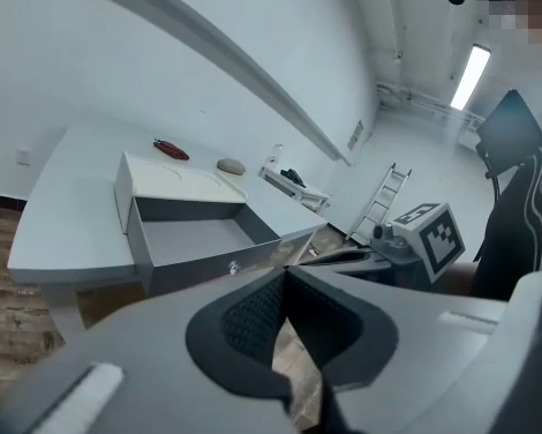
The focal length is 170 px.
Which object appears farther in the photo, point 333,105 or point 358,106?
point 358,106

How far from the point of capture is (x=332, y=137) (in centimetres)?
220.1

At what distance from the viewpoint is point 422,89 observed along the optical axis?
6.080ft

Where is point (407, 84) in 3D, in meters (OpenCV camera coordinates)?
(2.437, -2.294, 1.979)

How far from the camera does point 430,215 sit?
14.0 cm

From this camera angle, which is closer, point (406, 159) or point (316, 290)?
point (316, 290)

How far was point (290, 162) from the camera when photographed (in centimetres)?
210.2

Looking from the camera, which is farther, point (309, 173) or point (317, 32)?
point (309, 173)

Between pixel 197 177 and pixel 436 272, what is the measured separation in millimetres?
435

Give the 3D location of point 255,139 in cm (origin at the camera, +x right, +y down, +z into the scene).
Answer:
(-16.0, -73.5, 154.7)

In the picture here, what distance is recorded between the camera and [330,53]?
125.1cm

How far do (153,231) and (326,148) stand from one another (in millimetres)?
2754

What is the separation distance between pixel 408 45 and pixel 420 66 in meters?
0.430

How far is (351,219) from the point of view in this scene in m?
3.492

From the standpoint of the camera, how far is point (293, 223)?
624 millimetres

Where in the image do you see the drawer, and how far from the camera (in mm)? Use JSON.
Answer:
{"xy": [193, 238], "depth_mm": 302}

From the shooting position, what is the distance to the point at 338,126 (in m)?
2.139

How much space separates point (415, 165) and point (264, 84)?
3.304 meters
